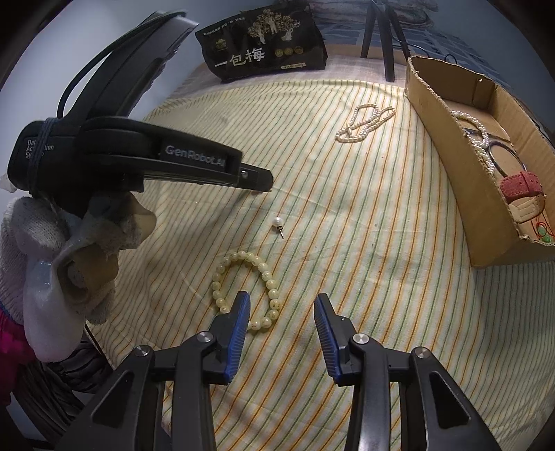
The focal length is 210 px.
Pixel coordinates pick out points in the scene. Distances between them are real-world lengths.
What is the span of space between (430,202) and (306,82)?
0.847 ft

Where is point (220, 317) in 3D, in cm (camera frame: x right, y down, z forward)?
(-2.7, 3.5, 9.3)

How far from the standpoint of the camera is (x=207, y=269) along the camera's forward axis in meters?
0.180

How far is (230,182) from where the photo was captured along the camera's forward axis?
10.8cm

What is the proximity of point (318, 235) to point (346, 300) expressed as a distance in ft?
0.176

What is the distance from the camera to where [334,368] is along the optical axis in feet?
0.225

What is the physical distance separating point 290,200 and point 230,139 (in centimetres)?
13.5

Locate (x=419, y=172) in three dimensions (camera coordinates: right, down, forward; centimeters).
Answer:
(12.8, -6.3, 15.7)

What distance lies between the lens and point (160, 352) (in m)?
0.069

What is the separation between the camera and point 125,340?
0.173 m

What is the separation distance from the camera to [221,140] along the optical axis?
25.1 centimetres

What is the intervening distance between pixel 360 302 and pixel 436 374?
0.085 m

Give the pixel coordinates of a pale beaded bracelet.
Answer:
(273, 294)

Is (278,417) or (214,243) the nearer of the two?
(278,417)

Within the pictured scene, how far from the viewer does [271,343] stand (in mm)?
140

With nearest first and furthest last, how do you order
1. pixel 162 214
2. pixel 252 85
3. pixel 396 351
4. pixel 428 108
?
pixel 396 351
pixel 428 108
pixel 162 214
pixel 252 85

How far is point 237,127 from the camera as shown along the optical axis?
254 millimetres

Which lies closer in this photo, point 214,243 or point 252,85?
point 214,243

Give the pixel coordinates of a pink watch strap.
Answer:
(517, 187)
